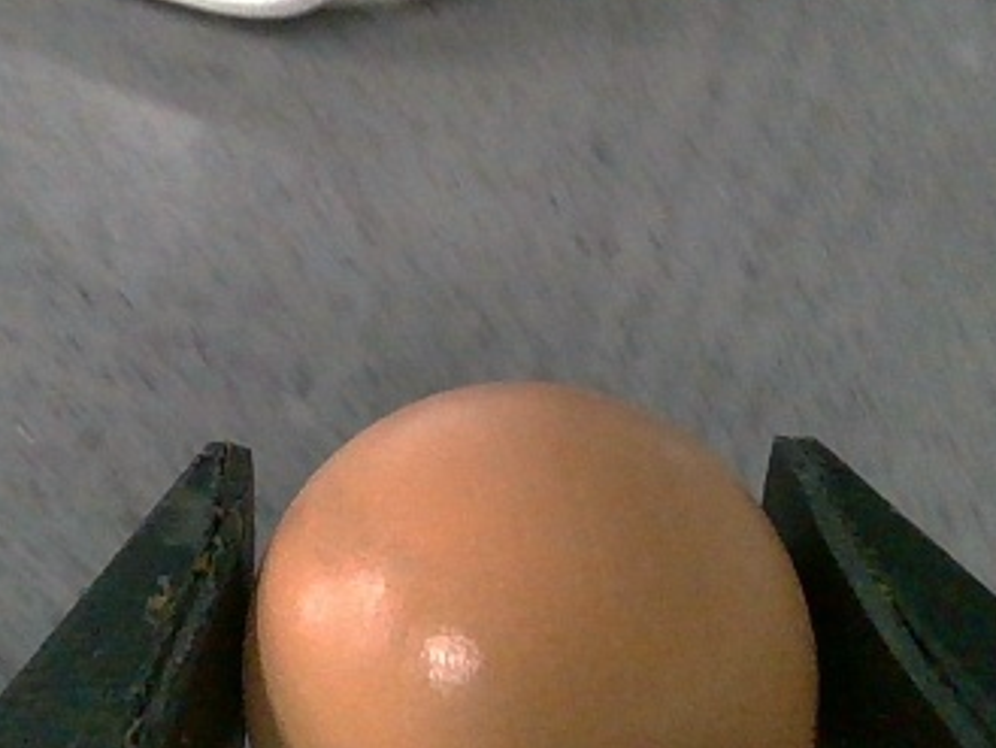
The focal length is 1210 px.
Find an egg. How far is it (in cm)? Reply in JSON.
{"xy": [534, 679], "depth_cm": 7.5}
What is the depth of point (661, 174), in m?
0.319
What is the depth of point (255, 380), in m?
0.276
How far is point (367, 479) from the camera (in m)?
0.084
